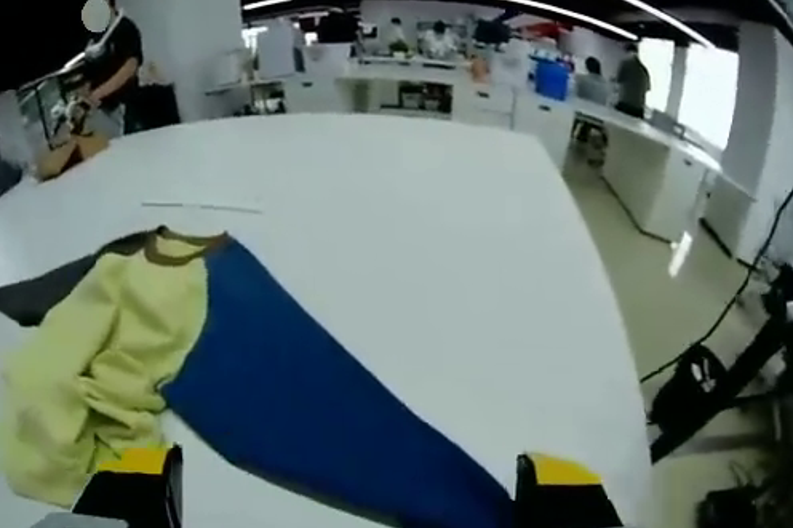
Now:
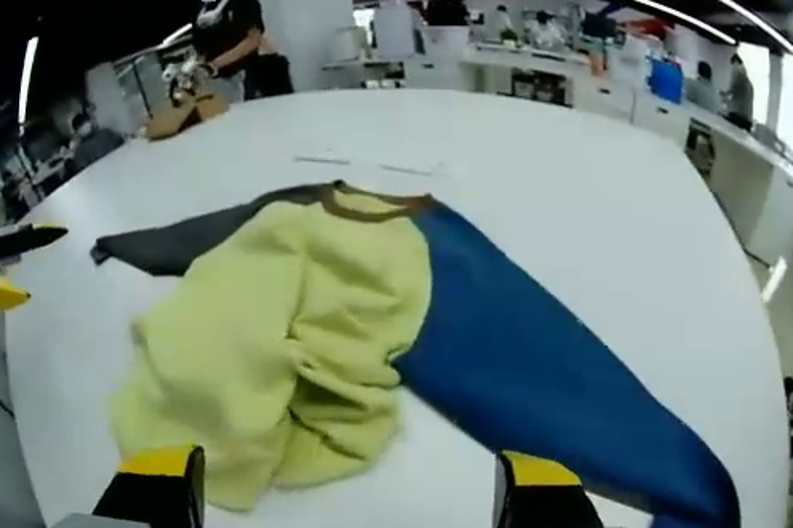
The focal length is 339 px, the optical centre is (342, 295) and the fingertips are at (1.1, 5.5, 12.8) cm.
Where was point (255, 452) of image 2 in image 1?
[64, 463]
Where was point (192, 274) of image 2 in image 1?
[44, 324]
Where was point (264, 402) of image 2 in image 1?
[67, 425]
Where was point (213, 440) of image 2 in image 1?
[40, 455]
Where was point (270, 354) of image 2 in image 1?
[68, 389]
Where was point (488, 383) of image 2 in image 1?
[233, 407]
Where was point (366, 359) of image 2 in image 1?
[135, 389]
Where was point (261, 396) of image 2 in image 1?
[66, 420]
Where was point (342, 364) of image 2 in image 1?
[118, 394]
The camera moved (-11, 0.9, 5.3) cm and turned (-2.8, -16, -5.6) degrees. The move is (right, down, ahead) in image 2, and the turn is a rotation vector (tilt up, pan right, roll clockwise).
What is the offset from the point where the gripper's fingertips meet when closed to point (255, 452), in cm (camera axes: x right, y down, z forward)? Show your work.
Same point in image 1: (64, 463)
Lens distortion: too large to triangulate
Depth ≈ 16.9 cm
Right of the camera ≈ -4.8 cm
Down from the camera ≈ 8.6 cm
Offset = (right, down, depth) − fingertips = (-4.8, 8.6, 16.9) − (1.1, 5.5, 12.8) = (-5.9, 3.1, 4.1) cm
Between the fingers? no
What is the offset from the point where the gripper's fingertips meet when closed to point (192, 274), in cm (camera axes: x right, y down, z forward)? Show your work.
Same point in image 1: (44, 324)
Lens distortion: too large to triangulate
Depth ≈ 30.7 cm
Right of the camera ≈ -14.6 cm
Down from the camera ≈ -2.1 cm
Offset = (right, down, depth) − fingertips = (-14.6, -2.1, 30.7) − (1.1, 5.5, 12.8) = (-15.7, -7.6, 17.9) cm
Between the fingers? no
